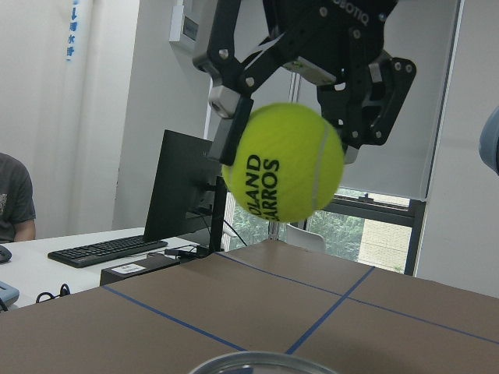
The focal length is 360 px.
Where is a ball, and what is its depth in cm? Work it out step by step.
Pixel: (283, 177)
Endpoints: (258, 216), (316, 112)
Span in the image = √((316 - 258)² + (216 - 112)²) = 119 px
Real span ≈ 7.2 cm
Distance from the camera = focal length · real span / span in the image = 360 · 7.2 / 119 = 21.8 cm
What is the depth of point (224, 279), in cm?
88.0
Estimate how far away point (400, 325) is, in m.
0.758
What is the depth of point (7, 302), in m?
0.773
